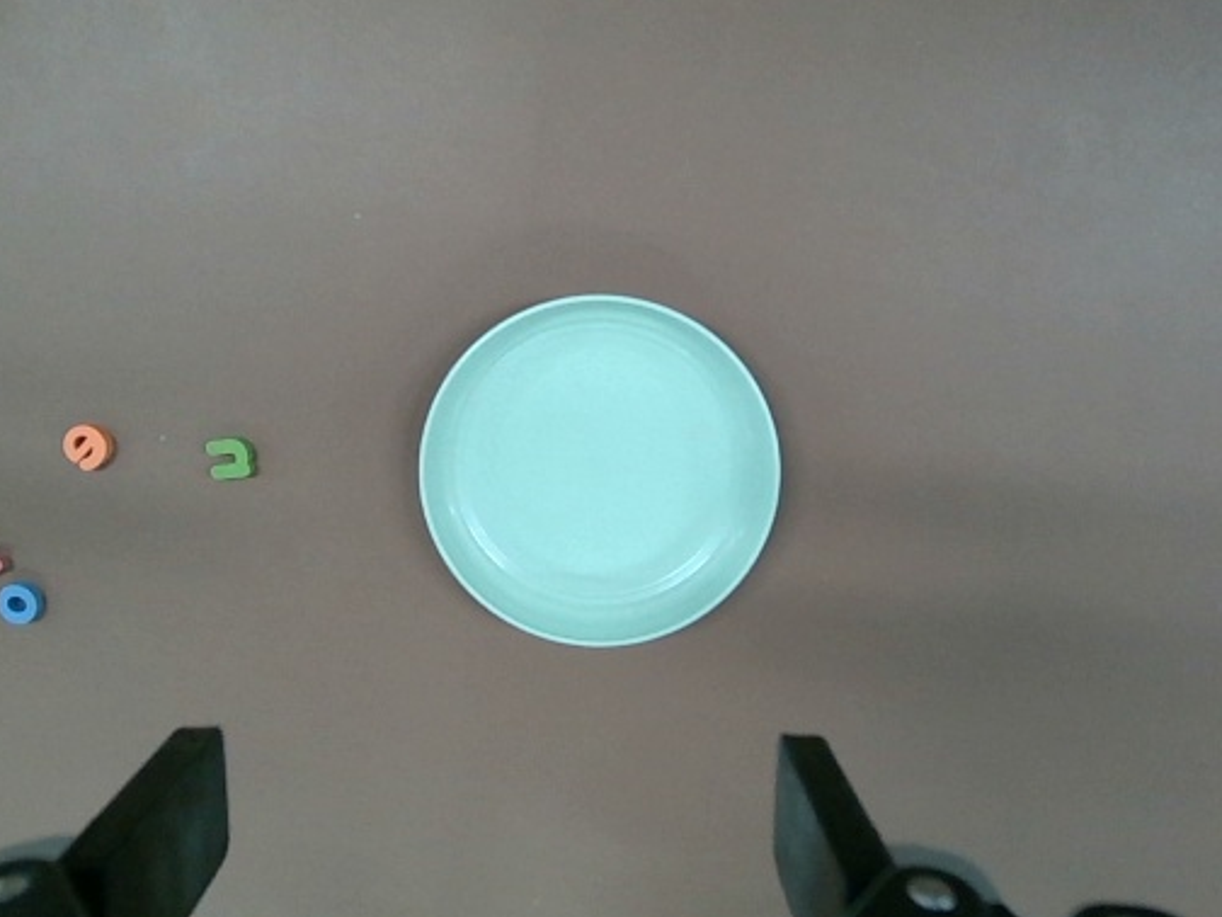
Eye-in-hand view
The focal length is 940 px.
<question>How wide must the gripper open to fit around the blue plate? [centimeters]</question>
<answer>19.8 cm</answer>
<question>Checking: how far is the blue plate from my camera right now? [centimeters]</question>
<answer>53.1 cm</answer>
